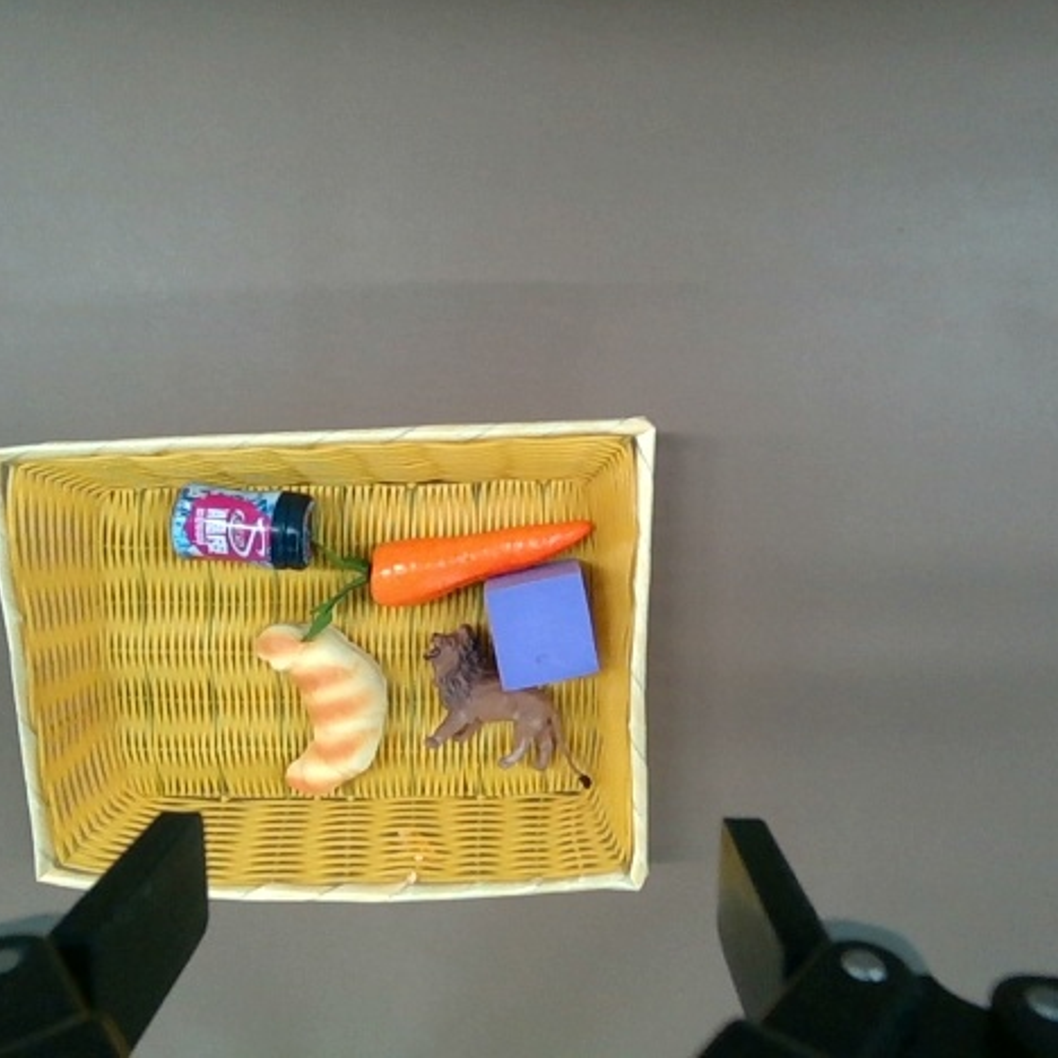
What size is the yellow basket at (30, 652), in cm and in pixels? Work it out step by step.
True size: about 38.3 cm
Edges: (14, 678), (645, 655)
Size in the image = sqrt((645 - 14)^2 + (678 - 655)^2) = 631 px
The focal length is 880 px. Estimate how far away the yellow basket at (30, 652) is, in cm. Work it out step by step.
Distance from the camera = focal length * true size / size in the image = 880 * 38.3 / 631 = 53.4 cm
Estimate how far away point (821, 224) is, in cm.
54.1
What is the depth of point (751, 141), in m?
0.534
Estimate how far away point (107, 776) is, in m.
0.590
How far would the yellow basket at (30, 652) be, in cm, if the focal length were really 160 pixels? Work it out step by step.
Distance from the camera = focal length * true size / size in the image = 160 * 38.3 / 631 = 9.7 cm
